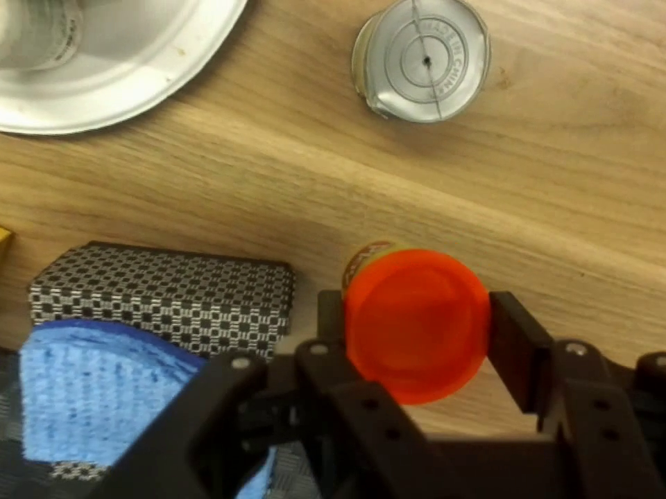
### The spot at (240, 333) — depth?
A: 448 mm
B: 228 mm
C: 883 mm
B

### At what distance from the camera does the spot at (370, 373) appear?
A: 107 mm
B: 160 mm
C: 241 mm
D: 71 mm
B

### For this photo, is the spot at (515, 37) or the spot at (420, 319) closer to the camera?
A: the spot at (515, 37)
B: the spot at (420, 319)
B

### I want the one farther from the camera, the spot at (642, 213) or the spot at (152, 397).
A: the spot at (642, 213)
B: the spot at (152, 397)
A

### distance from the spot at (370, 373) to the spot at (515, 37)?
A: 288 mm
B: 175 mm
B

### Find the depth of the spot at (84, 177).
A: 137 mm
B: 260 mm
B

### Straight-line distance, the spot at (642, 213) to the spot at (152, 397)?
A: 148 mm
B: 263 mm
B

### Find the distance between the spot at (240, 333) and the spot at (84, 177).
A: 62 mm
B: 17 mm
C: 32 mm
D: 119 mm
D

